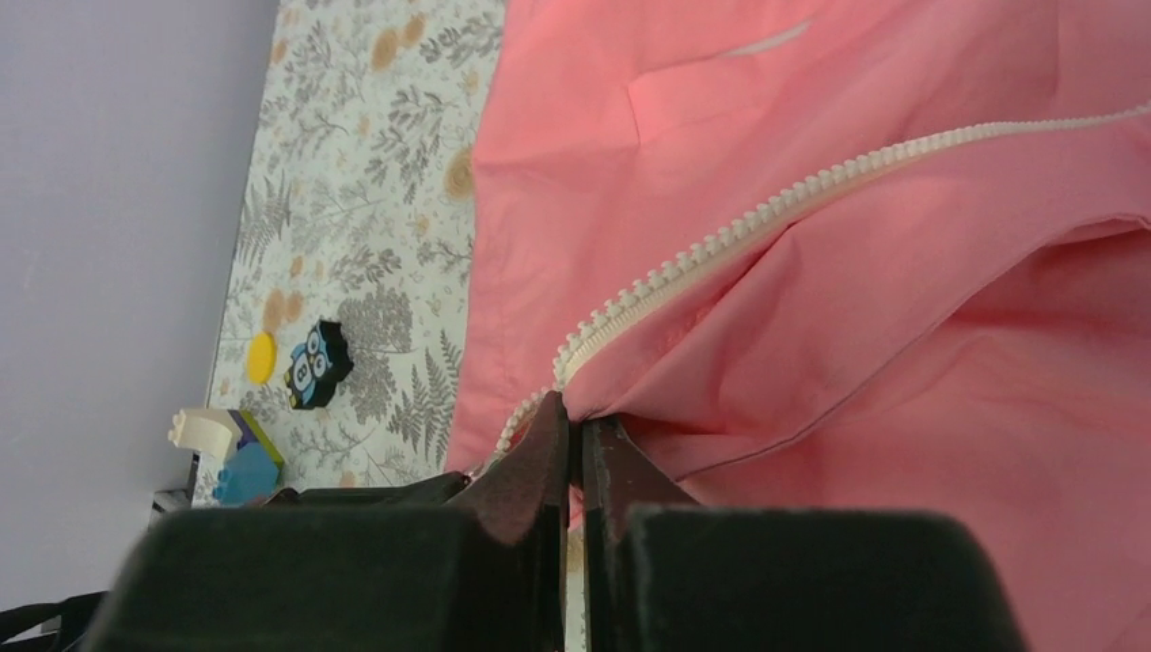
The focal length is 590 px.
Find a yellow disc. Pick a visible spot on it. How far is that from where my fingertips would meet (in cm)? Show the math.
Where the fingertips would meet: pixel (578, 405), depth ≈ 14.9 cm
Yellow disc: pixel (261, 352), depth ≈ 55.7 cm
Ahead = object depth - fingertip depth = 55.7 - 14.9 = 40.8 cm
Right of the fingertips ≈ -30.5 cm
Down from the fingertips ≈ 0.1 cm
Straight-line distance = √(ahead² + right² + down²) = √(40.8² + (-30.5)² + 0.1²) = 50.9 cm
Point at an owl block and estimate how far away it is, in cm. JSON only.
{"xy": [322, 363], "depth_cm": 45.6}
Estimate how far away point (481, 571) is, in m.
0.037
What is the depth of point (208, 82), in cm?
69.5
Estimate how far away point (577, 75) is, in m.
0.278
